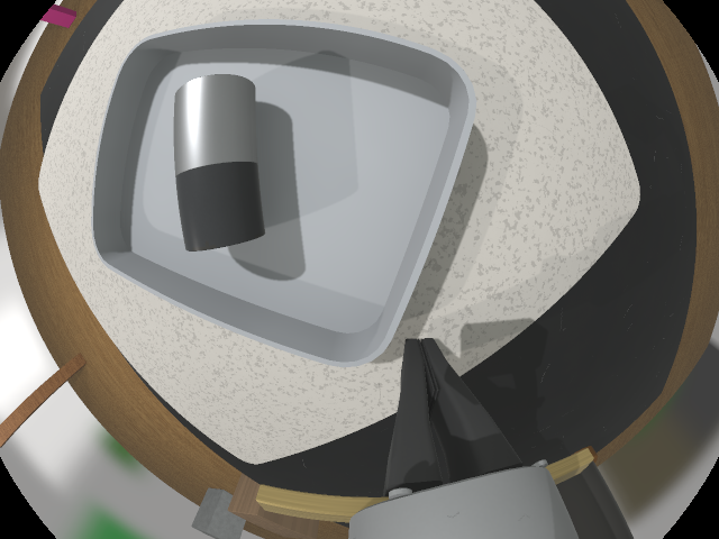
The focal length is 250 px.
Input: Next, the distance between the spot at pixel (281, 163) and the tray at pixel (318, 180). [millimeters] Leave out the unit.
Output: 18
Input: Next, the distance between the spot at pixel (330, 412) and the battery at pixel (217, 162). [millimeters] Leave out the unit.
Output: 147
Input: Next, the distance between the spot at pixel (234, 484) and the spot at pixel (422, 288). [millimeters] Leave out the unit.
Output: 2699
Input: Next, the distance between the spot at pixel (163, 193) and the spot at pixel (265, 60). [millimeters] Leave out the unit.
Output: 83
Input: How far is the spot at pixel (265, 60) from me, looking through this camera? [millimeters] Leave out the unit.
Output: 79
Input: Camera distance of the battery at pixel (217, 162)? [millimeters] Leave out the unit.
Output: 67
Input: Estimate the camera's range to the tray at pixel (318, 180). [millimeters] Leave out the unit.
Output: 96
